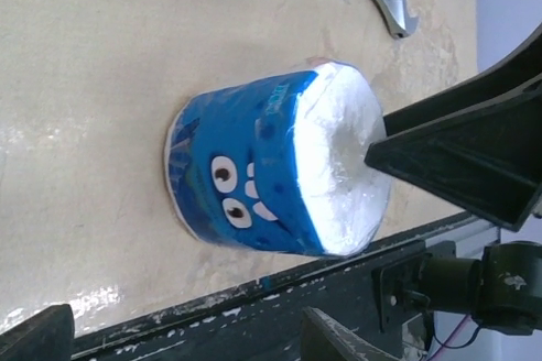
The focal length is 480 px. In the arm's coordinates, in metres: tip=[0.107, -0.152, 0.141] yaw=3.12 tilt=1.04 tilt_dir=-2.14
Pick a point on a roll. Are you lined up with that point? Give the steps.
Roll: at (275, 189)
Spot straight below the gripper: (20, 279)
Offset right in the image ≈ 0.098 m
Offset up in the image ≈ 0.048 m
Image right, in the arm's axes = (cos(yaw), sin(yaw)) = (cos(3.12), sin(3.12)) = (-1.000, 0.022)
Image up, in the arm's axes = (-sin(yaw), cos(yaw)) = (-0.022, -1.000)
Move = offset right × image right + offset up × image up = 0.098 × (-1.000, 0.022) + 0.048 × (-0.022, -1.000) = (-0.099, -0.046) m
Goal = tip + move = (0.107, -0.152) + (-0.099, -0.046) = (0.008, -0.198) m
Distance to move = √((-0.099)² + (-0.046)²) = 0.109 m
Lined up (within 0.02 m)? 0.109 ≥ 0.02, so no
